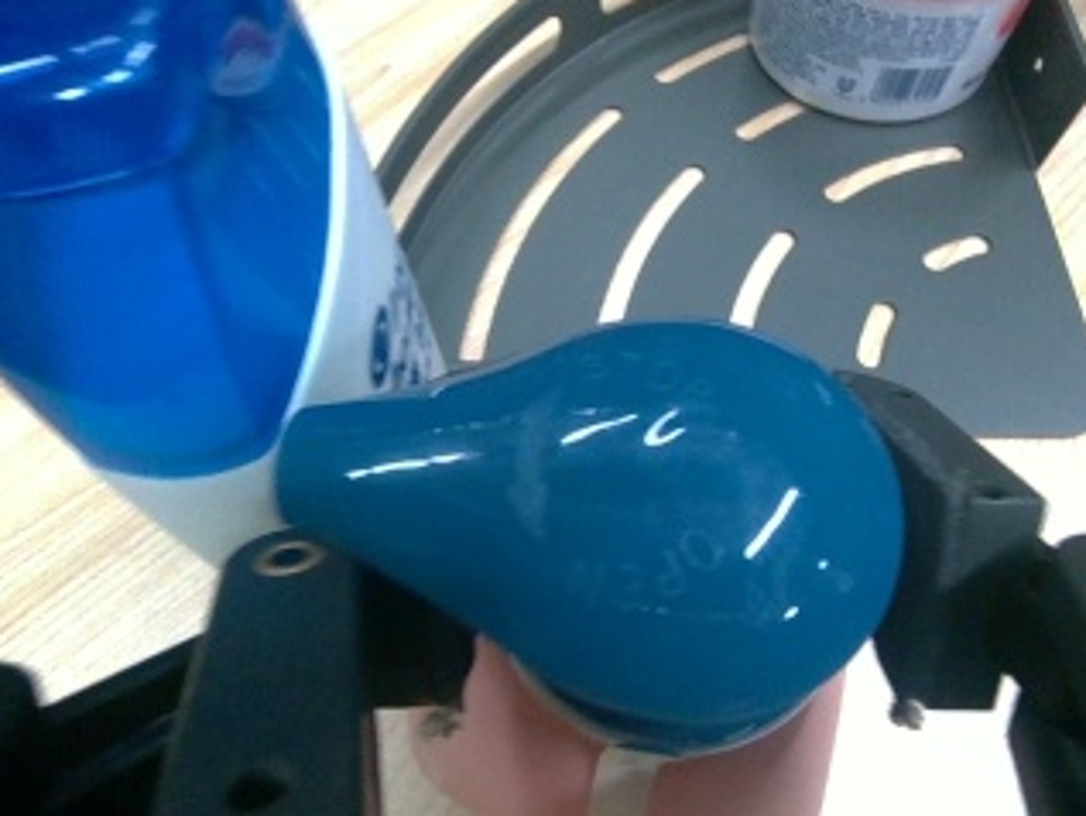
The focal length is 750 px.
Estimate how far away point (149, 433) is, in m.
0.071
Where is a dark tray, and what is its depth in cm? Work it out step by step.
Position in the image: (984, 344)
Opposite edges: (405, 214), (1046, 214)
Size in the image = 1046 - 405 = 641 px
Real size ~ 21.6 cm
Distance = focal length * real size / size in the image = 750 * 21.6 / 641 = 25.3 cm
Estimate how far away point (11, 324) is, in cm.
6.1
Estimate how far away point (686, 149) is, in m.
0.266
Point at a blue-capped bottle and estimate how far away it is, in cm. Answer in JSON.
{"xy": [125, 207], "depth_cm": 5.6}
